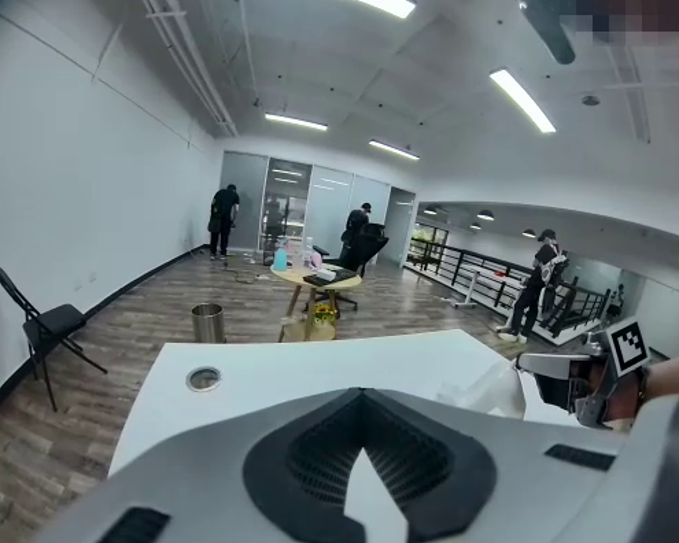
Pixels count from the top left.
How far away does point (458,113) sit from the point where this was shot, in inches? 124.0 inches
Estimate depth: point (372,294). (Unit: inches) 130.3 inches
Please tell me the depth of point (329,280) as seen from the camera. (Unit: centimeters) 115.9 centimeters
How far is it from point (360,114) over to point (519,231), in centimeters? 441.4 centimeters
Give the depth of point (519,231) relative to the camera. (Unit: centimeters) 360.2 centimeters
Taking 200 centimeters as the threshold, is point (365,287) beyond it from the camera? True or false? True
